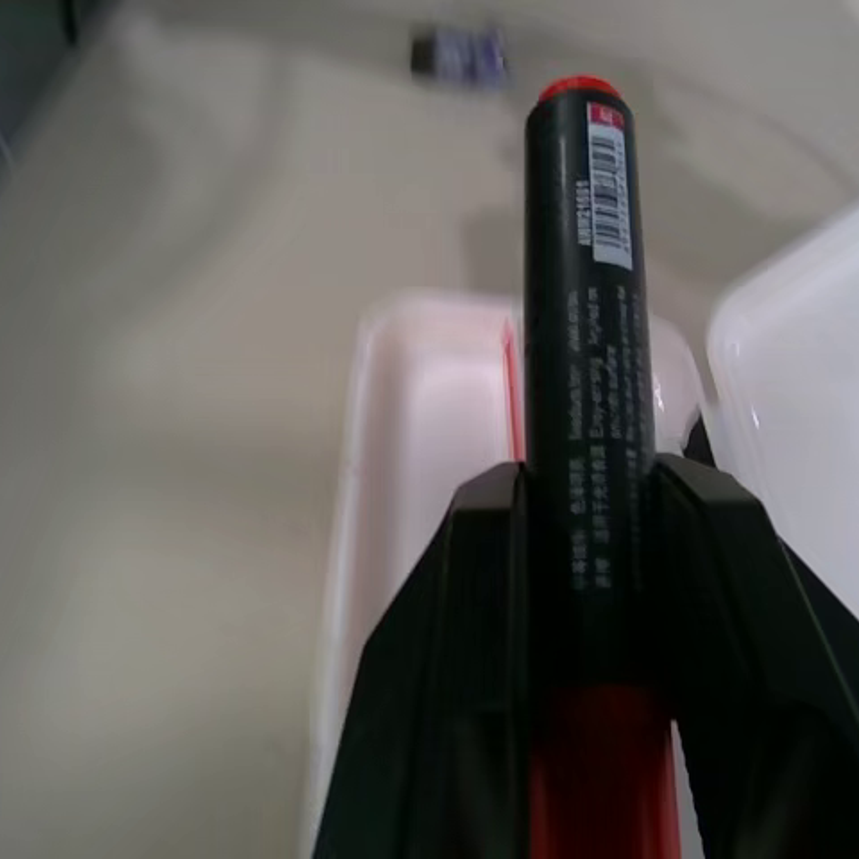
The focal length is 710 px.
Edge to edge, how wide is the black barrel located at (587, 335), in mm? 17 mm
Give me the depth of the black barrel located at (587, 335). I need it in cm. 9.3 cm
